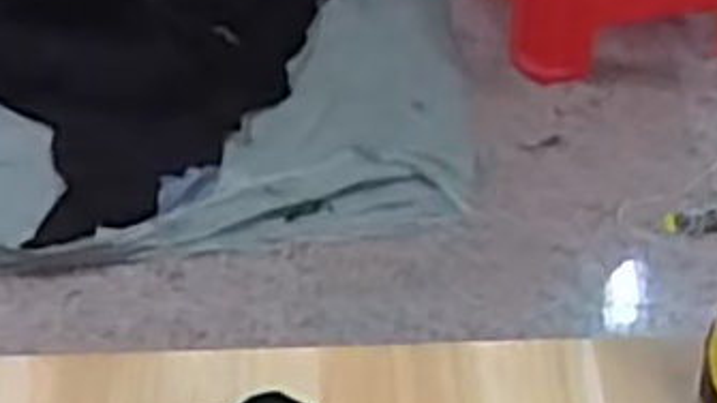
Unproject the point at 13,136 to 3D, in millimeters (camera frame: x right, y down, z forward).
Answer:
(-559, -106, 2230)

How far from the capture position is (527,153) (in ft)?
7.029

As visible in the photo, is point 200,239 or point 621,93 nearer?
point 200,239

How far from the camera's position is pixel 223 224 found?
6.560 ft

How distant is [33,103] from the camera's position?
2.258 metres

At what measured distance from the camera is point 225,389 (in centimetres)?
74.0

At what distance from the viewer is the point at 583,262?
1983 mm

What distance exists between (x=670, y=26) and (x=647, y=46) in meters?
0.057

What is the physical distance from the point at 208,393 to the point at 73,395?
0.262 feet

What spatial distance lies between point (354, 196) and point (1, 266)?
0.520 metres

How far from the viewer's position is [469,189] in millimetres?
2037

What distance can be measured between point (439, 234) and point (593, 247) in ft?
0.732

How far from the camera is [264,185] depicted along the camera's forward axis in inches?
81.25

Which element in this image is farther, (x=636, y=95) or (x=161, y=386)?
(x=636, y=95)

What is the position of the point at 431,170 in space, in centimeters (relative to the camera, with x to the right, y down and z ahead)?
(10.9, -4.6, 209.4)

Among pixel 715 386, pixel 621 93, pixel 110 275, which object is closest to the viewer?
pixel 715 386

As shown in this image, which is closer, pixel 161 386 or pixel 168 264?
pixel 161 386

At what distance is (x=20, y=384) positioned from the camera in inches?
30.21

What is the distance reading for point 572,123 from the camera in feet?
7.213

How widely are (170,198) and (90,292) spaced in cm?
19.3

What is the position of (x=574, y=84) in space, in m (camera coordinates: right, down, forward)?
(0.352, -0.189, 2.278)

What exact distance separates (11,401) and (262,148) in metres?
1.405

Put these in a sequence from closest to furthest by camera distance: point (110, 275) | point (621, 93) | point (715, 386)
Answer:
point (715, 386) < point (110, 275) < point (621, 93)
